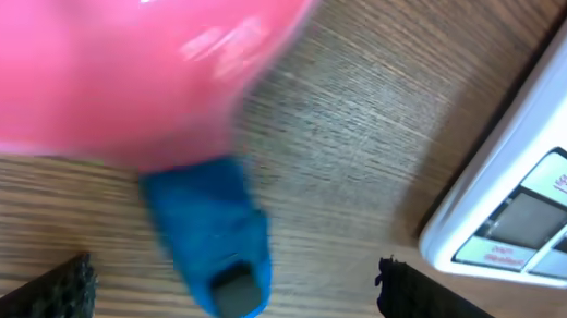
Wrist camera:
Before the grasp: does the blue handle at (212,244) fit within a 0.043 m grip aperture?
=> Yep
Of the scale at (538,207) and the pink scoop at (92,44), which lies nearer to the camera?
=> The pink scoop
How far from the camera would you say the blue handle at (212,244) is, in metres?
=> 0.095 m
